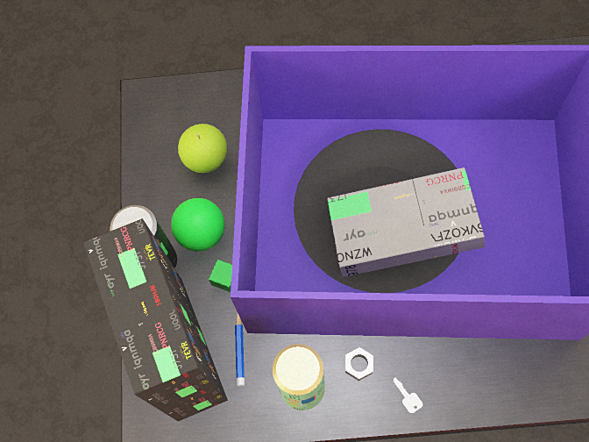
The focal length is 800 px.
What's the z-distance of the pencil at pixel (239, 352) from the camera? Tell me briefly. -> It's roughly 962 mm from the lens.
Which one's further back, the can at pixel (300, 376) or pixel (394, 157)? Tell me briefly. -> Pixel (394, 157) is deeper.
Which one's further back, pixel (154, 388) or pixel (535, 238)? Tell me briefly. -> The farther one is pixel (535, 238).
